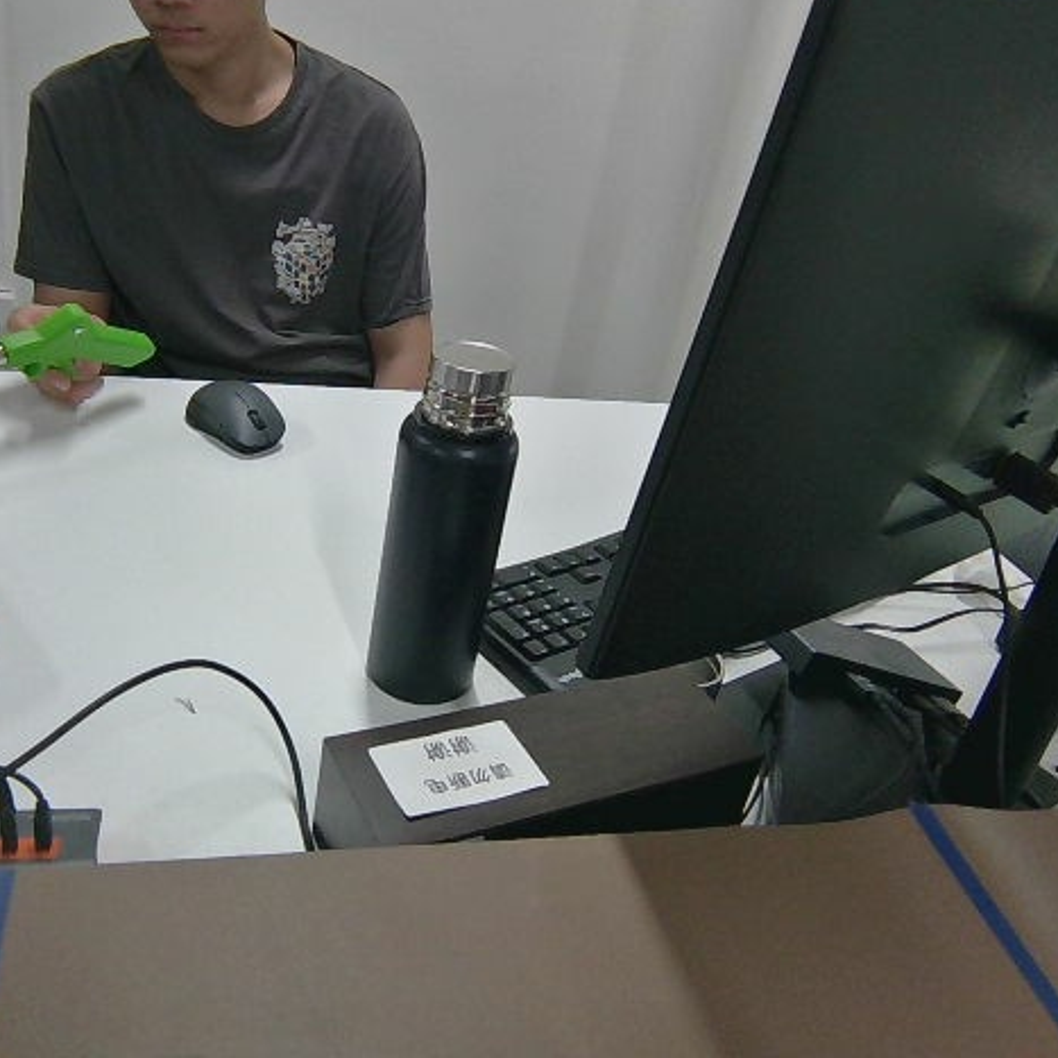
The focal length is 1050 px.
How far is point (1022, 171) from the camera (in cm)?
43.5
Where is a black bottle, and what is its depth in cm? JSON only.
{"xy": [454, 445], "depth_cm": 58.3}
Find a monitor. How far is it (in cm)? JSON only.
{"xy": [923, 316], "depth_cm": 45.4}
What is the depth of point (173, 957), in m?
0.37
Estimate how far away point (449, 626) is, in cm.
63.5
